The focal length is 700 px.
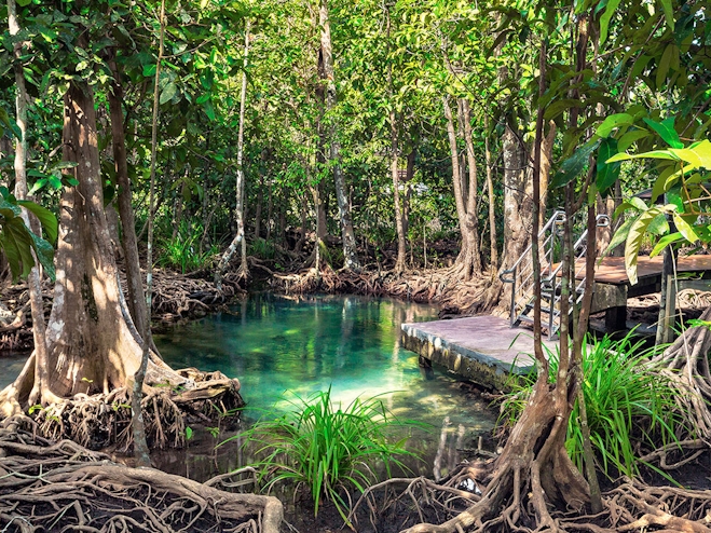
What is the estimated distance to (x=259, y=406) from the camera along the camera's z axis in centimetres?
671

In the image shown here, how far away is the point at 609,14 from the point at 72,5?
4509 millimetres

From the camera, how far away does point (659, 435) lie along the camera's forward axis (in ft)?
14.8

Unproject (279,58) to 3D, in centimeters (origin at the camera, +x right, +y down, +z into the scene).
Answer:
(-140, -385, 1294)

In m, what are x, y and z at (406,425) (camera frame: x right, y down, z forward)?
(0.44, 1.38, 6.04)

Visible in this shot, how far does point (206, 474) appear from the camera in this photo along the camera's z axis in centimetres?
499

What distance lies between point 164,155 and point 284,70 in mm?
8623

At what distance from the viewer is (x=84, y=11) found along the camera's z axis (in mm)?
4755

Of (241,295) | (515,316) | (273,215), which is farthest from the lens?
(273,215)

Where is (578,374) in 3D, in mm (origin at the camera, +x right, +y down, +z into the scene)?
(1090, 529, 3403)

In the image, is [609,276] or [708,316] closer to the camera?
[708,316]

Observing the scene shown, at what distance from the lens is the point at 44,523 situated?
3280 millimetres

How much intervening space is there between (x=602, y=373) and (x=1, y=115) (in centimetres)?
400

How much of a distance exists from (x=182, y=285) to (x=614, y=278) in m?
8.12

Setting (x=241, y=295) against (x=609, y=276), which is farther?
(x=241, y=295)

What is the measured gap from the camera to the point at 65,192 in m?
5.66

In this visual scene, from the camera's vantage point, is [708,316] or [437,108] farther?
[437,108]

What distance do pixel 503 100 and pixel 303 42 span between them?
7.17 metres

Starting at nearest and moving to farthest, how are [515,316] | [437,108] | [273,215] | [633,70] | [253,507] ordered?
[633,70] → [253,507] → [515,316] → [437,108] → [273,215]

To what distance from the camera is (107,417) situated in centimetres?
558

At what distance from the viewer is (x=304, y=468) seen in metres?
4.26

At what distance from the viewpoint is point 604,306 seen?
6.84 metres

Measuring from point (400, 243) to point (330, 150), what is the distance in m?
2.58
